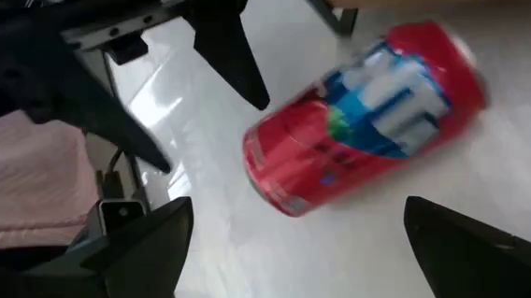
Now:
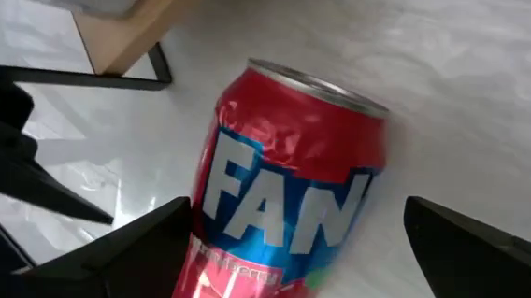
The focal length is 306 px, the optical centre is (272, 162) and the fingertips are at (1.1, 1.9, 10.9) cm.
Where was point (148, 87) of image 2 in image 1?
[334, 28]
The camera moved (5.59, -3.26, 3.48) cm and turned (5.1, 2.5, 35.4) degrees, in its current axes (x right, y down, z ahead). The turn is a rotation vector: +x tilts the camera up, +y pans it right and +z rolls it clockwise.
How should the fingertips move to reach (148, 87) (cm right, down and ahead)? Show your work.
In image 1: (334, 28)
Lens distortion: small
Without the rotation = (334, 28) rotated by (-5.1, -2.5, -35.4) degrees = (242, 51)
Shift in x = 242 - 148 = 94 px
Pixels from centre = 242 - 272 = -30 px
Depth = (focal length * move right - pixels from centre * move ahead) / shift = (306 * 5.59 - (-30) * 3.48) / 94 = (1710.54 - (-104.4)) / 94 = 1814.94 / 94 = 19.3 cm
Right of the camera = (x - centre x) * depth / focal length = (148 - 272) * 19.3 / 306 = -7.8 cm
Down from the camera = (y - centre y) * depth / focal length = (87 - 162) * 19.3 / 306 = -4.7 cm
Offset = (right, down, depth) - fingertips = (-7.8, -4.7, 19.3) - (1.1, 1.9, 10.9) = (-8.9, -6.6, 8.4) cm
Between the fingers? no
